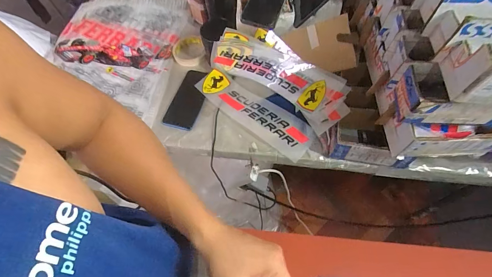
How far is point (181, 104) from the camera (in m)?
0.706
